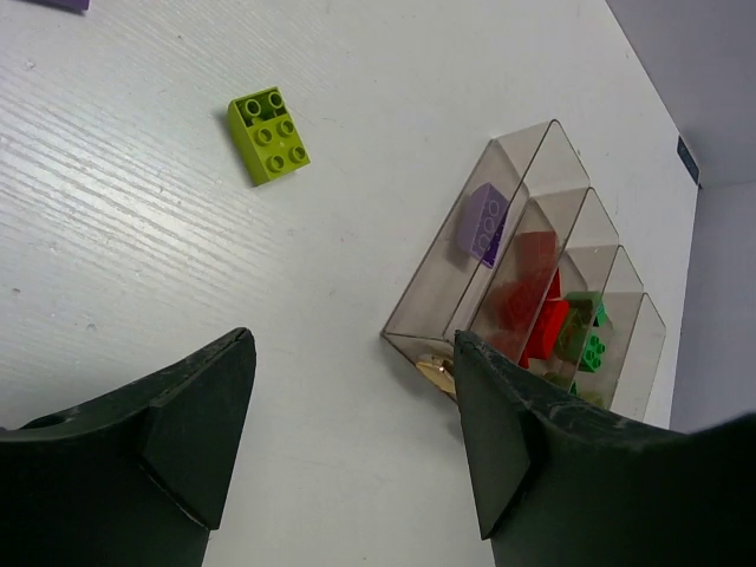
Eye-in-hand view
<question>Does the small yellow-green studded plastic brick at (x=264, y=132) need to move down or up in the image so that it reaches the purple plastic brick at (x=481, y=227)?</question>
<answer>down</answer>
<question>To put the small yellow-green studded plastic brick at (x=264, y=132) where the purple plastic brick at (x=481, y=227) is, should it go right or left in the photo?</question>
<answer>right</answer>
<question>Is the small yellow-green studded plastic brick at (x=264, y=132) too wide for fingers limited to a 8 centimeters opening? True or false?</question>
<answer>false</answer>
